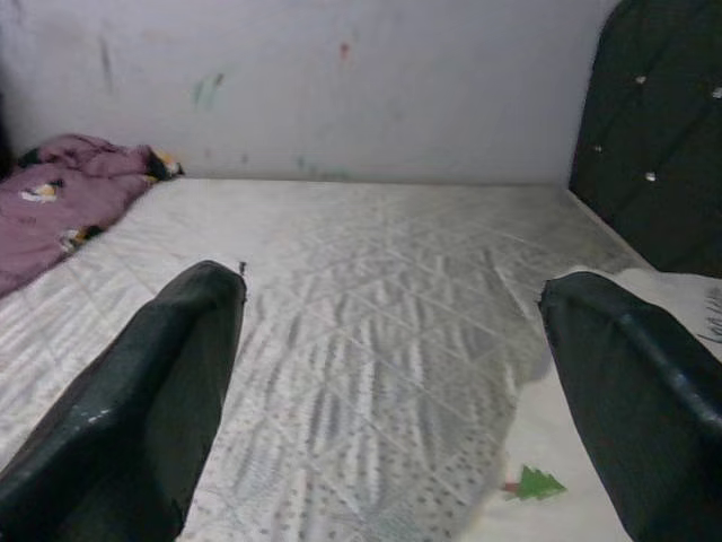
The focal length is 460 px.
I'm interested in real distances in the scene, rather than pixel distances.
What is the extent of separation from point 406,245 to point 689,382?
976 mm

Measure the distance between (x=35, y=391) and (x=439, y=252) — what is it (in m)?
0.753

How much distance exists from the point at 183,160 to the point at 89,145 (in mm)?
280

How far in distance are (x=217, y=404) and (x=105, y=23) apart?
158.1 centimetres

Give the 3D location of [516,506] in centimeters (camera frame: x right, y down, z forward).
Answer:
(12.9, 19.6, 37.5)

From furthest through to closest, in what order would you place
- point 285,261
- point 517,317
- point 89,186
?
point 89,186, point 285,261, point 517,317

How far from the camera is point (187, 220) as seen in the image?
1.163 metres

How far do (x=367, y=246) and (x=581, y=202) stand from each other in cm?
64.0

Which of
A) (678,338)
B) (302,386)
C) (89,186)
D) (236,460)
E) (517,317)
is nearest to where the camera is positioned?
(678,338)

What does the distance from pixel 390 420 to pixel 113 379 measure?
1.849ft

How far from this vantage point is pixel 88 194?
123.0cm

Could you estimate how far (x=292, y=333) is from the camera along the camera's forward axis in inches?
29.39

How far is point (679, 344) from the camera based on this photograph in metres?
0.068

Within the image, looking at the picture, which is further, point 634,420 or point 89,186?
point 89,186

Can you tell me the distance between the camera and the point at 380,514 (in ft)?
1.562

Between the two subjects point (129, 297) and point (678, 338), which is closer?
point (678, 338)

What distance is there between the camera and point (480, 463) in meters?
0.532

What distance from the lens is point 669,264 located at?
881mm

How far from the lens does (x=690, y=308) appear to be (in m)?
0.528

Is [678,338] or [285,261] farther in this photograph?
[285,261]

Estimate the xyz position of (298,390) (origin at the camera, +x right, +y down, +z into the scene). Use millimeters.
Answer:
(-83, 170, 635)

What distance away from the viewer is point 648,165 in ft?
3.170

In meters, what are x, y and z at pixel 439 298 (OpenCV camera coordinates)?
(0.148, 0.058, 0.842)
